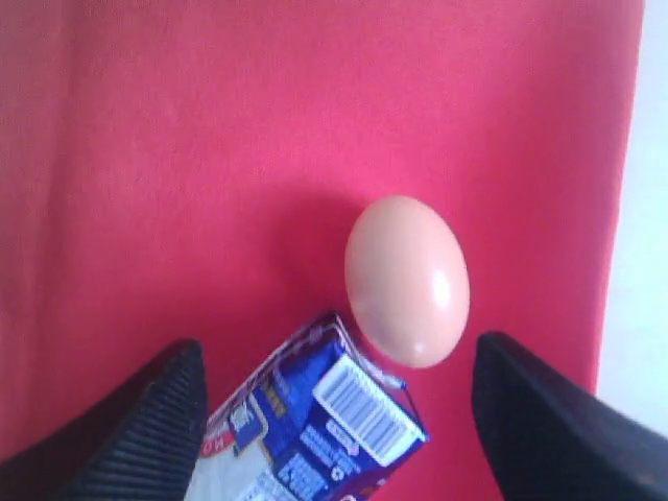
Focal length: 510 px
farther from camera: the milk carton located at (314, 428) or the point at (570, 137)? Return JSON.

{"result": "point at (570, 137)"}

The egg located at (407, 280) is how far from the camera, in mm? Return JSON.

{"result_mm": 158}

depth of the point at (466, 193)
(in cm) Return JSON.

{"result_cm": 19.8}

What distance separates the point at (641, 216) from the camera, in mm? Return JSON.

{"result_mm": 202}

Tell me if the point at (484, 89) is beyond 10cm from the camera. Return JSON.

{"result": true}

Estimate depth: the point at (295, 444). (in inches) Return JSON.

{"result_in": 6.0}

